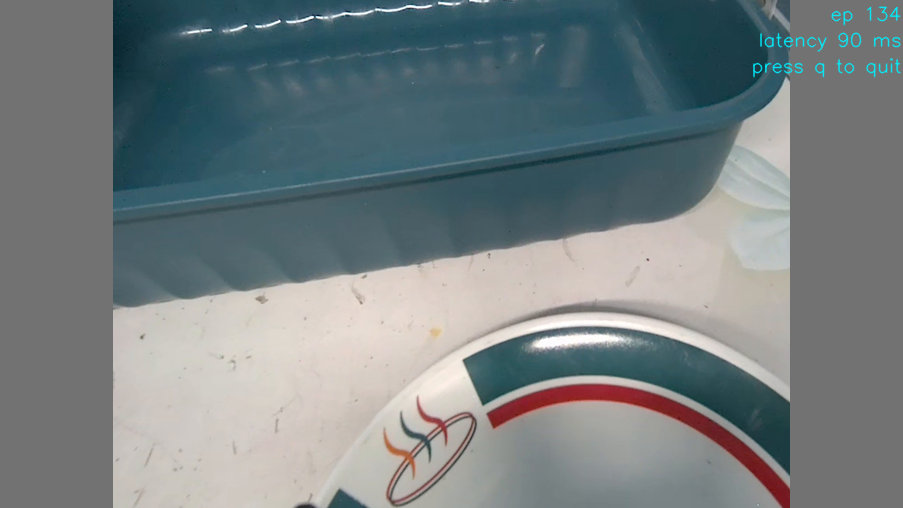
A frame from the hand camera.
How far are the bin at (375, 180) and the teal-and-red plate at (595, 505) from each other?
4.9 in

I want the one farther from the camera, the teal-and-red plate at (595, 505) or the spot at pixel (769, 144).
the spot at pixel (769, 144)

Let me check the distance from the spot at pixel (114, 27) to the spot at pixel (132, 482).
10.3 in

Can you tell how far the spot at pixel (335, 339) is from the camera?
8.4 in

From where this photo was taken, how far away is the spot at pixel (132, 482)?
7.6 in

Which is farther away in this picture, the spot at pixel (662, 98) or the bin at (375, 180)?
the spot at pixel (662, 98)

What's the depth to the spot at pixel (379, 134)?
11.0 in

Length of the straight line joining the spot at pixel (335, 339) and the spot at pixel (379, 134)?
4.6 in

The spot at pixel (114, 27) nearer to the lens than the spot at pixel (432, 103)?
no

